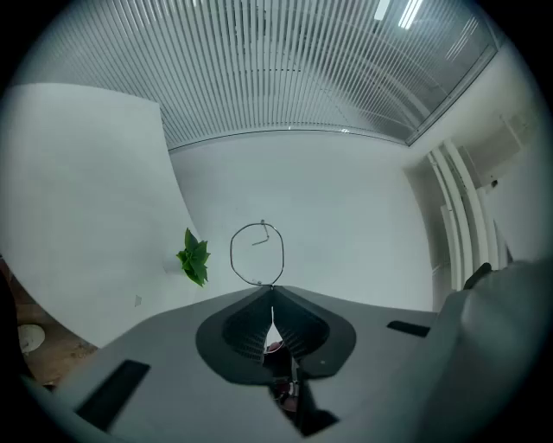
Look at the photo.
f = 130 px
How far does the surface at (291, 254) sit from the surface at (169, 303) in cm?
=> Approx. 56.6 centimeters.
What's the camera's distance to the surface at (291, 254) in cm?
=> Approx. 66.7 centimeters.
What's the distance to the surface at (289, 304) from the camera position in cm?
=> Approx. 8.2 centimeters.
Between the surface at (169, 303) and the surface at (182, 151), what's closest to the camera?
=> The surface at (169, 303).
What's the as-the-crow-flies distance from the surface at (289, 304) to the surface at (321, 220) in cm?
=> Approx. 66.8 centimeters.
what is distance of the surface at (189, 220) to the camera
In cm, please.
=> Approx. 60.1 centimeters.
